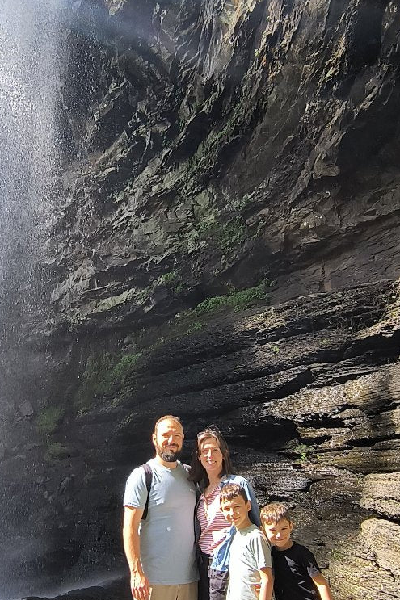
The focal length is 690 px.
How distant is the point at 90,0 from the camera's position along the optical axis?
14.2m

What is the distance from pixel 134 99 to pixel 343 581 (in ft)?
33.2

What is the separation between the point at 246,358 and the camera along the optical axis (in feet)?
32.5

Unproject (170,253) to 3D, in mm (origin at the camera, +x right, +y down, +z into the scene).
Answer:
(-530, -811, 12004)

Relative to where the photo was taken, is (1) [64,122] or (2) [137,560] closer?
(2) [137,560]

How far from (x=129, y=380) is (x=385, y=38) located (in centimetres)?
675

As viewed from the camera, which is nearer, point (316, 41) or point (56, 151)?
point (316, 41)

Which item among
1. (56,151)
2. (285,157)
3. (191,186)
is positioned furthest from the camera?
(56,151)

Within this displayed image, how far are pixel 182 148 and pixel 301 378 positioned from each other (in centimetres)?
520

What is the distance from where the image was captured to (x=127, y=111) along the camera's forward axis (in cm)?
1411

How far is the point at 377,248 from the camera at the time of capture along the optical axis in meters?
9.00

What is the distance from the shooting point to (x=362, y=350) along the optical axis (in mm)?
8535

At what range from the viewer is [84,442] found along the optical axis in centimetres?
1251

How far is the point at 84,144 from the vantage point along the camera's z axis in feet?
49.2

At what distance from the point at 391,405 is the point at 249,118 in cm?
508

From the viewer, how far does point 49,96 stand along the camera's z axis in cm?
1598

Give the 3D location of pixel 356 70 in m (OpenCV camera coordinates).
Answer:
(1.96, -2.89, 8.68)

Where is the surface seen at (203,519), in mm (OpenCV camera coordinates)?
(13, 1533, 5006)

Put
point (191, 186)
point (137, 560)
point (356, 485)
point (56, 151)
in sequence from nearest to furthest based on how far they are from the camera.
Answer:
point (137, 560)
point (356, 485)
point (191, 186)
point (56, 151)

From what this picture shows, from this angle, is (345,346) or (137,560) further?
(345,346)

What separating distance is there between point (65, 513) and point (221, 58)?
8.38 metres

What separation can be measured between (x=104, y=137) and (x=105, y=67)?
1556 millimetres

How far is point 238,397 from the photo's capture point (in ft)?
32.3
